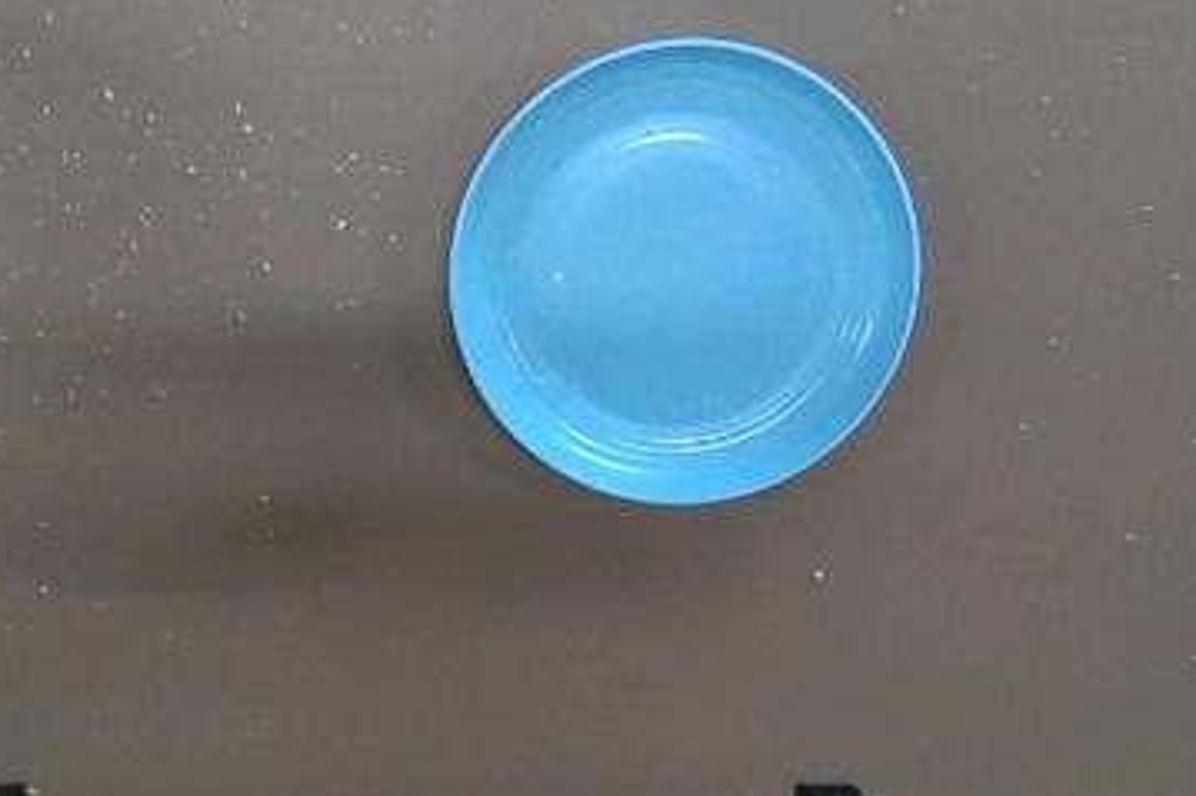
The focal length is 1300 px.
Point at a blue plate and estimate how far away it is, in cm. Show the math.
Position in the image: (691, 251)
Opposite edges: (451, 271), (921, 271)
Apparent size = 921 - 451 = 470 px
Real size ~ 19.8 cm
Distance = focal length * real size / apparent size = 1300 * 19.8 / 470 = 54.8 cm
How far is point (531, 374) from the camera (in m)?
0.56
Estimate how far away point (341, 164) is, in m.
0.55
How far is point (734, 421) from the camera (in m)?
0.57
